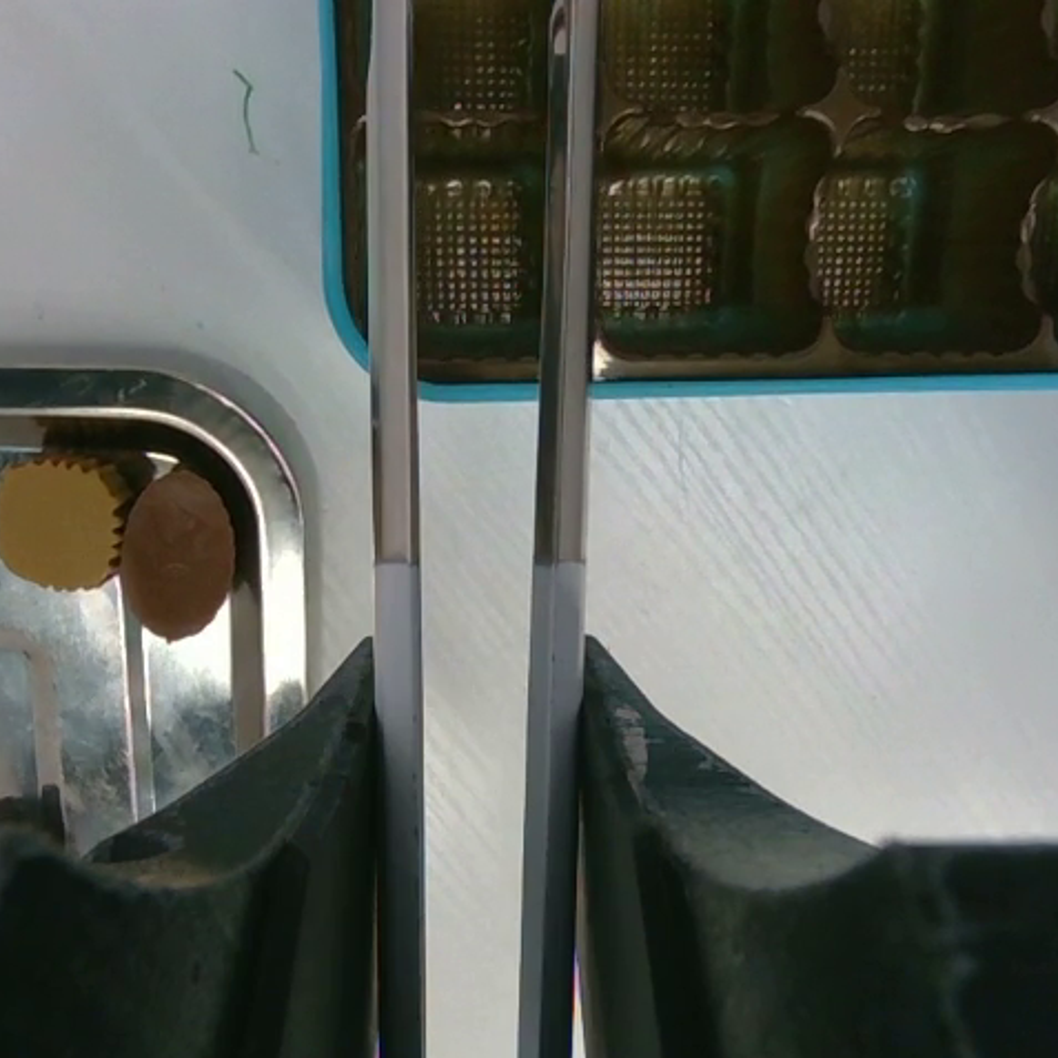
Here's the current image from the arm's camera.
Length of the brown oval chocolate located at (182,542)?
3.7 cm.
Judging by the image, how wide do you think the brown oval chocolate located at (182,542) is?
2.5 cm.
depth of the steel tray located at (32,715)
23.3 cm.
